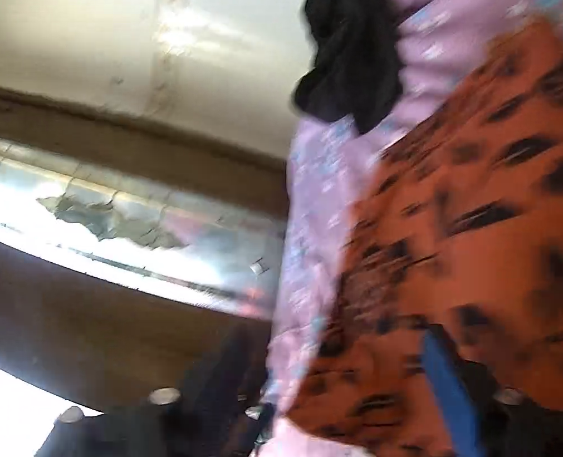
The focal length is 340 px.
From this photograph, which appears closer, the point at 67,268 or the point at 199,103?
the point at 67,268

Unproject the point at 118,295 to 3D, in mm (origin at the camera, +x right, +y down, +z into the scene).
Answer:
(-511, 202, 968)

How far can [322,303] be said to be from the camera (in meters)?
0.488

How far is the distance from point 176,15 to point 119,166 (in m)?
0.552

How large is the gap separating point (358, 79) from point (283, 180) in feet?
2.616

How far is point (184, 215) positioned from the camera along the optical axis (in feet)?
3.732

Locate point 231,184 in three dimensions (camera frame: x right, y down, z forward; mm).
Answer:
(-179, -157, 1218)

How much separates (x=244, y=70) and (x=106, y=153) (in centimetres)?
57.8

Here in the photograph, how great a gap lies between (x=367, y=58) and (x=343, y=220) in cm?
26.0

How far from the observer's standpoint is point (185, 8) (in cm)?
83.7

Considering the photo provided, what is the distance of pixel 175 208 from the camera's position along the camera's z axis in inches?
44.77

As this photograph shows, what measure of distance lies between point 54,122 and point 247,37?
0.841 meters

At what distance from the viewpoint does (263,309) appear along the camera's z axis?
3.603 feet

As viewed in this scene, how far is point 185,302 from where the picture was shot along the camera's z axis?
1.026 m

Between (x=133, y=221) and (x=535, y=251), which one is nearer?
(x=535, y=251)

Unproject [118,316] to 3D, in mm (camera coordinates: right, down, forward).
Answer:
(-507, 260, 943)

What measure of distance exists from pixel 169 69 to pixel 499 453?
1.272m

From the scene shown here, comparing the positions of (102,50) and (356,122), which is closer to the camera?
(356,122)

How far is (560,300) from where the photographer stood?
106 millimetres

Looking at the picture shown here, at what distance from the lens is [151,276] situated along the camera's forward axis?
3.413ft

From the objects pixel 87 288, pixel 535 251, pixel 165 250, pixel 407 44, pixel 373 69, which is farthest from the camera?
pixel 165 250

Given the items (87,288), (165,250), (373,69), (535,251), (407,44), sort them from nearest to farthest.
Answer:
1. (535,251)
2. (407,44)
3. (373,69)
4. (87,288)
5. (165,250)

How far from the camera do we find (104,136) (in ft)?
3.765
